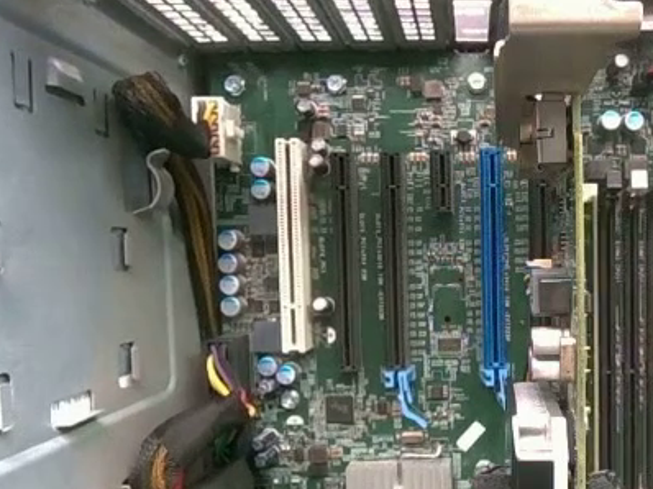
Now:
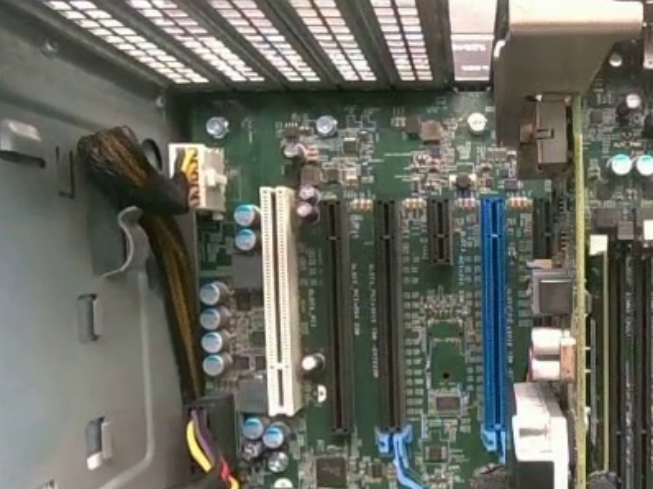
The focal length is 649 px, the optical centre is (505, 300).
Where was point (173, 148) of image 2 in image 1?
[194, 101]
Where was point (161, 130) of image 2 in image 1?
[183, 86]
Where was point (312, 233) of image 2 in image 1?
[322, 185]
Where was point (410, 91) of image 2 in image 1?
[415, 51]
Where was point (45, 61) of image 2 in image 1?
[84, 9]
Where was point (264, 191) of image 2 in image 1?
[279, 142]
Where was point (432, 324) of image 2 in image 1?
[434, 270]
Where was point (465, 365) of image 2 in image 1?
[465, 308]
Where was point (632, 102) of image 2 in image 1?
[620, 62]
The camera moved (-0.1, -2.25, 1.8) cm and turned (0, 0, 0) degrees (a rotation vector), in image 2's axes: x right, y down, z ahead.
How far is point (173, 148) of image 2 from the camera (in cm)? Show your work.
In image 1: (194, 101)
Lens distortion: small
Corrected for the turn = (194, 101) rotated by (0, 0, 0) degrees = (194, 101)
Disparity in y = 101 - 148 = -47 px
Pixels from centre = 101 - 300 = -199 px
Depth = (focal length * move down - pixels from centre * move ahead) / disparity = (649 * (-2.25) - (-199) * 1.8) / (-47) = (-1460.25 - (-358.2)) / (-47) = -1102.05 / (-47) = 23.4 cm
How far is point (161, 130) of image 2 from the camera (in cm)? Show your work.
In image 1: (183, 86)
Lens distortion: small
Corrected for the turn = (183, 86) rotated by (0, 0, 0) degrees = (183, 86)
Disparity in y = 86 - 130 = -44 px
Pixels from centre = 86 - 300 = -214 px
Depth = (focal length * move down - pixels from centre * move ahead) / disparity = (649 * (-2.25) - (-214) * 1.8) / (-44) = (-1460.25 - (-385.2)) / (-44) = -1075.05 / (-44) = 24.4 cm
